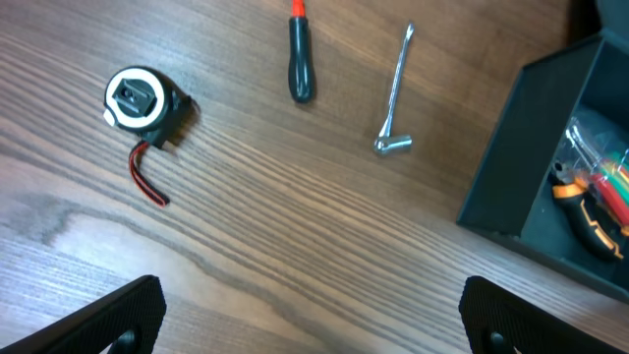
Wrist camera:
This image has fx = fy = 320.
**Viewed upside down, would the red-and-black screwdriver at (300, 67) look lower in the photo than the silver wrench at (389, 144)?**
yes

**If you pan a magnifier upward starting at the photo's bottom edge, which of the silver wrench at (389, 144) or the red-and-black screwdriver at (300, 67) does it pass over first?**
the silver wrench

